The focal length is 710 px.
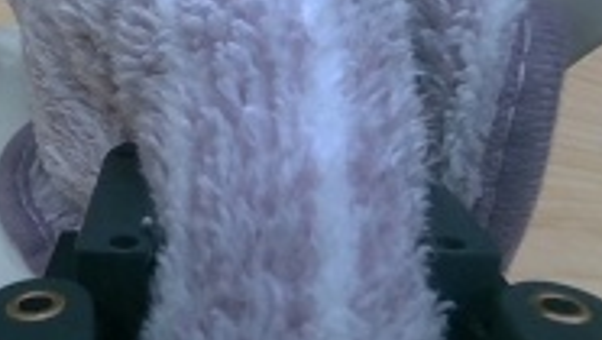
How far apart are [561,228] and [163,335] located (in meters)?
0.158

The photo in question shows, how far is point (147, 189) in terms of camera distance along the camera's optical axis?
0.089 metres

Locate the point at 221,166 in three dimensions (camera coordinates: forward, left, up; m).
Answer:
(0.076, 0.009, 0.000)

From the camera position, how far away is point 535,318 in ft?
0.243

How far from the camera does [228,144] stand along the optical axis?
0.253 ft

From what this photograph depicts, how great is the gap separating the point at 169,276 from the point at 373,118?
29 millimetres

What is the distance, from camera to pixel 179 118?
0.080 meters

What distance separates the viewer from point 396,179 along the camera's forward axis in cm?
8.0

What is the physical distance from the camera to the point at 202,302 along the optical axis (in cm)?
7.2

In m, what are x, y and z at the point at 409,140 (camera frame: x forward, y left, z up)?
(0.084, -0.012, 0.003)

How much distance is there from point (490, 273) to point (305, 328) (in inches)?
0.94

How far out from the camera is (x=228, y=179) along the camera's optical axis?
0.249ft

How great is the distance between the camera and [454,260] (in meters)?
0.080
